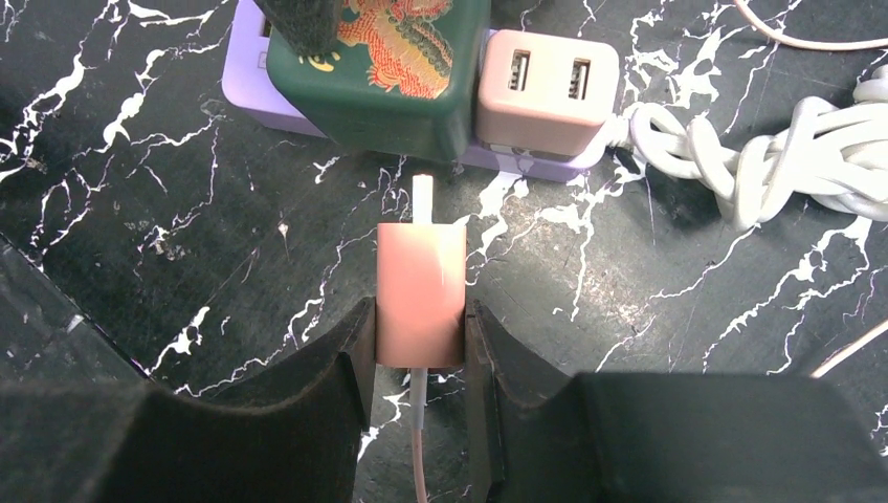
Which appears later when sweeping across the photo from left to right, the beige adapter or the green block at x=383, y=93?
a: the green block
b: the beige adapter
Answer:
b
Along the image's horizontal, which way should someone push the beige adapter to move it toward the green block at x=383, y=93, right or left?
a: right
b: left
Answer:
b
